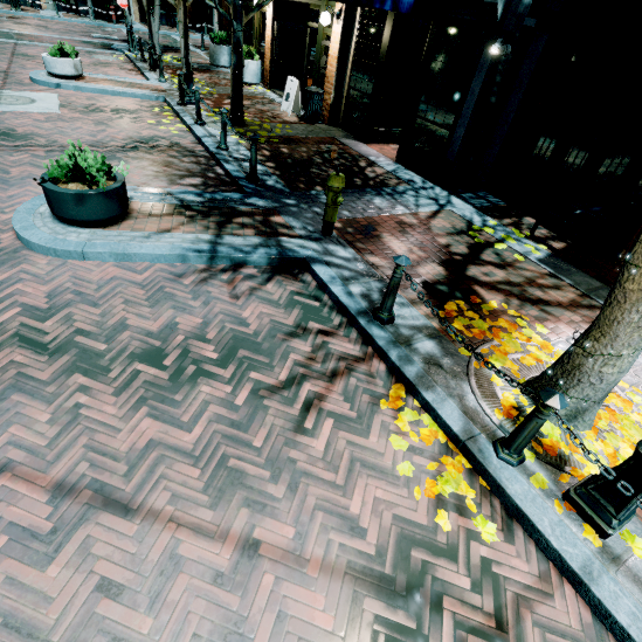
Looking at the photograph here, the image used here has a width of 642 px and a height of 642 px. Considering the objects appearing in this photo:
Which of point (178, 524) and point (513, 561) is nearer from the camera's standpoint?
point (178, 524)

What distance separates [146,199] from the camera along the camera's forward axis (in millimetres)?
6176

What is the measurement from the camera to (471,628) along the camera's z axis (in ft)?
8.02

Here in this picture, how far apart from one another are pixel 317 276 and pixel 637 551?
13.7 ft

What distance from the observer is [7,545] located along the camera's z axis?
2.38 m

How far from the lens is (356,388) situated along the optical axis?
390 cm

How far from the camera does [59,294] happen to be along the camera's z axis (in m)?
4.30

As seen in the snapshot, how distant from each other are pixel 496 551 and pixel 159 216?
594 cm

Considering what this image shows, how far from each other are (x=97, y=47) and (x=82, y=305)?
2055cm

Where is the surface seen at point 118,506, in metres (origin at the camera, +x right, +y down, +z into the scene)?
(-1.47, 1.35, 2.66)

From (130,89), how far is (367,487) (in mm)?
13957

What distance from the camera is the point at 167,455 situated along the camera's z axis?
9.90ft

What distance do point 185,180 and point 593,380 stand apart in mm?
7286

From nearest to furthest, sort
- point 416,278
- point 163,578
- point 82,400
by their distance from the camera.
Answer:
1. point 163,578
2. point 82,400
3. point 416,278

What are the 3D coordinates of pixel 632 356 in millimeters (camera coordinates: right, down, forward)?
(2649, 301, 3230)

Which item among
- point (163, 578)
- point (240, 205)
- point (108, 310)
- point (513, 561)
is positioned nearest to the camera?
point (163, 578)

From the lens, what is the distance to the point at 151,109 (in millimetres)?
11011

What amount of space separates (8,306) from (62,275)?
72 centimetres

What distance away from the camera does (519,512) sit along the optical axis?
3018 millimetres

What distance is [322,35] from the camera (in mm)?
11698

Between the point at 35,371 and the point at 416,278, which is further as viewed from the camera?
the point at 416,278

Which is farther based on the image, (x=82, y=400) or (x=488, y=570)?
(x=82, y=400)

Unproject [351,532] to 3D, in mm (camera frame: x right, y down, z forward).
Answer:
(224, 1591, 2787)
